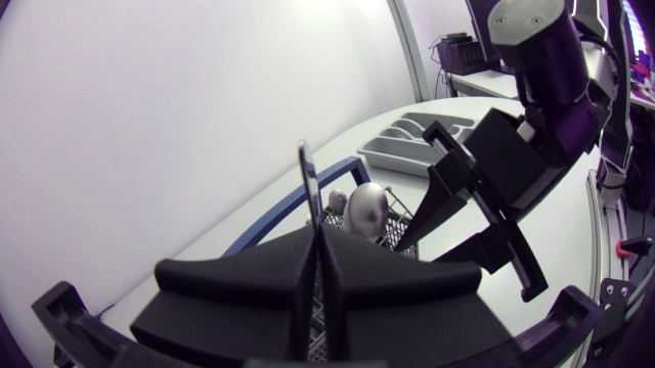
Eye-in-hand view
Can you measure the point at (336, 174) to the point at (513, 181)?
A: 12.2 inches
B: 7.2 inches
=> B: 7.2 inches
Estimate the true distance between the point at (488, 263) and the point at (255, 212).
A: 24.3 inches
B: 16.3 inches
=> A: 24.3 inches
Tell me if the point at (336, 174) is beyond 4.7 inches from the camera.
A: Yes
B: No
=> A: Yes
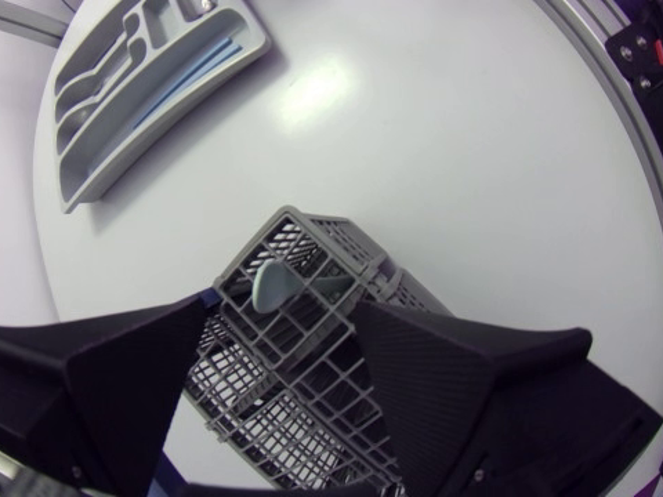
Can you measure the point at (321, 423) to the point at (381, 145)?
A: 12.5 inches
B: 8.3 inches
C: 18.9 inches
D: 5.5 inches
=> B: 8.3 inches
Estimate the true distance between the point at (89, 167) and the point at (438, 24).
A: 13.1 inches
B: 19.5 inches
=> B: 19.5 inches
Tell me if the point at (479, 62) is beyond 20 inches from the camera.
A: No
B: Yes
=> A: No
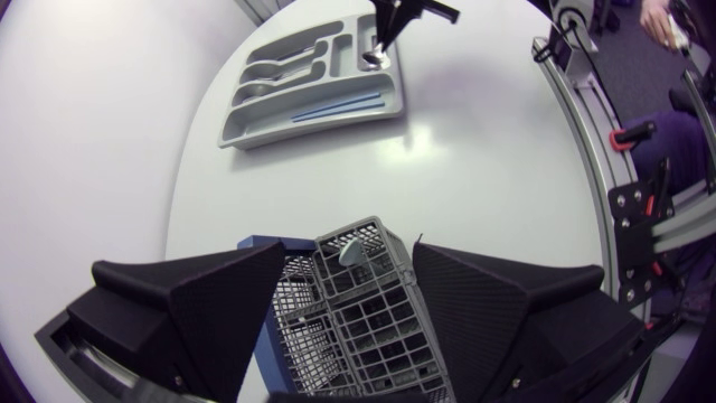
Can you measure the point at (313, 290) to the point at (525, 125)?
A: 13.9 inches
B: 20.8 inches
=> A: 13.9 inches
Estimate the true distance between the grey utensil near (349, 252) and the point at (478, 143).
A: 6.6 inches
B: 4.5 inches
C: 9.6 inches
=> C: 9.6 inches
Tell me if the grey utensil near (349, 252) is beyond 3 inches from the camera.
A: Yes
B: No
=> A: Yes
